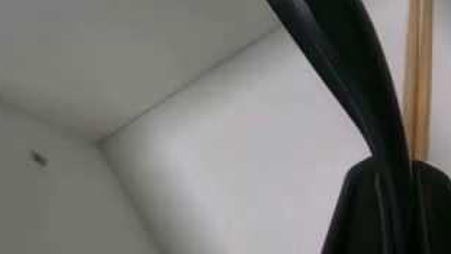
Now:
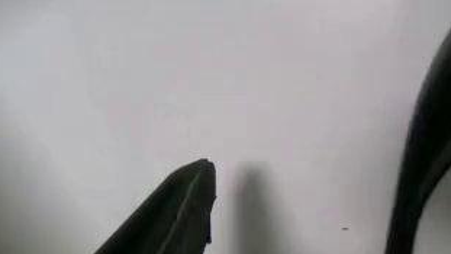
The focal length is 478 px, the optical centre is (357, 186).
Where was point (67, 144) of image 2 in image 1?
[207, 194]
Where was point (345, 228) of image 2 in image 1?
hidden
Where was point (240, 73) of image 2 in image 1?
[310, 155]
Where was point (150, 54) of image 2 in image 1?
[258, 143]
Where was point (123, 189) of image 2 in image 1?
[238, 222]
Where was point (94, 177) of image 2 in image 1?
[222, 214]
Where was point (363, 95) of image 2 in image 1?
hidden
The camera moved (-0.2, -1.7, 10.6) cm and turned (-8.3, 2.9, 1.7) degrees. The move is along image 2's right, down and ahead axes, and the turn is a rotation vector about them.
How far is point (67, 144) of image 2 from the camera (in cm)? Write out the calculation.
Same point in image 1: (207, 194)
Lens distortion: small
Corrected for the turn = (207, 194) rotated by (8.3, -2.9, -1.7) degrees = (178, 129)
Parallax in x = 178 - 67 = 111 px
Pixels from centre = 178 - 357 = -179 px
Depth = (focal length · move right - pixels from centre · move ahead) / parallax = (478 · (-0.2) - (-179) · 10.6) / 111 = (-95.6 - (-1897.4)) / 111 = 1801.8 / 111 = 16.2 cm
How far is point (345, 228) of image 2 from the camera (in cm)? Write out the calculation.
Same point in image 1: hidden, so can't triangulate
Estimated depth ≈ 16.2 cm
